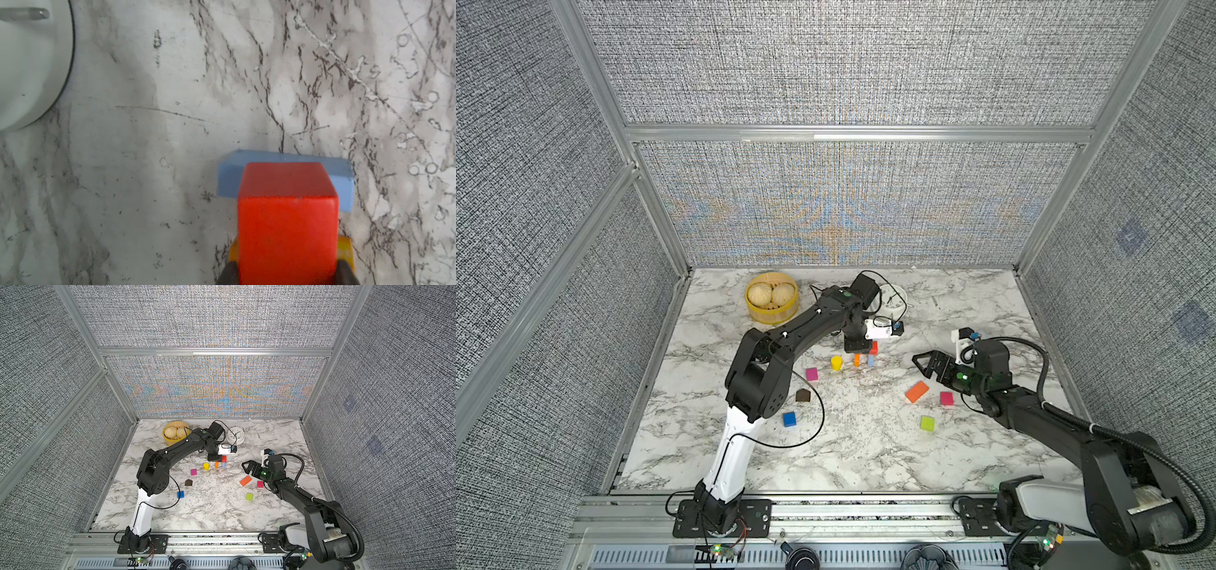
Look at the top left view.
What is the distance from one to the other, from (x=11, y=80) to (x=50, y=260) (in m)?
0.116

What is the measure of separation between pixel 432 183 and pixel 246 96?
102 mm

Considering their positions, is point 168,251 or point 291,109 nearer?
point 291,109

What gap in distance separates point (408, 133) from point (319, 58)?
56 millimetres

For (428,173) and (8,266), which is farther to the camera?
(8,266)

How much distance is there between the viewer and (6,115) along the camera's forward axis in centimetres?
18.3

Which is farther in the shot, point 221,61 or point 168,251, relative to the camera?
point 168,251

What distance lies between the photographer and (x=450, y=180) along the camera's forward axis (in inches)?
4.95

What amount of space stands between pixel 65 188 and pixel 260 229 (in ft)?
0.531

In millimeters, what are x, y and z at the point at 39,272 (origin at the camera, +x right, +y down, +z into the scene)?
(-121, 79, 227)

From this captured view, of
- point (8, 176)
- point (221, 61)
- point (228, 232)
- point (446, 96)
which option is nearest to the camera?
point (446, 96)

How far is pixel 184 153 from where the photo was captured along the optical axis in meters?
0.172

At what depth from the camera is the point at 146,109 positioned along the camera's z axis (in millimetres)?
174

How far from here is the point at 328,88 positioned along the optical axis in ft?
0.448

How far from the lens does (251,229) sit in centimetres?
8.5

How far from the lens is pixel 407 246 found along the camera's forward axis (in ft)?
0.458

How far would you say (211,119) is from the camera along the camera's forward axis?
0.531 ft

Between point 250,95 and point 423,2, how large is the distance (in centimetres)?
9.2

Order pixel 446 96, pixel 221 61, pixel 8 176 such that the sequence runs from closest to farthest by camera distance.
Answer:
pixel 446 96 → pixel 221 61 → pixel 8 176

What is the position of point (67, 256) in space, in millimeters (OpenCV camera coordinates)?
(-100, 67, 216)

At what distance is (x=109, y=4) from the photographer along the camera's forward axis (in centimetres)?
16.8

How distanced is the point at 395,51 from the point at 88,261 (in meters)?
0.217

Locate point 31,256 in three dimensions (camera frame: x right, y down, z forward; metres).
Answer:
(-0.126, 0.069, 0.226)
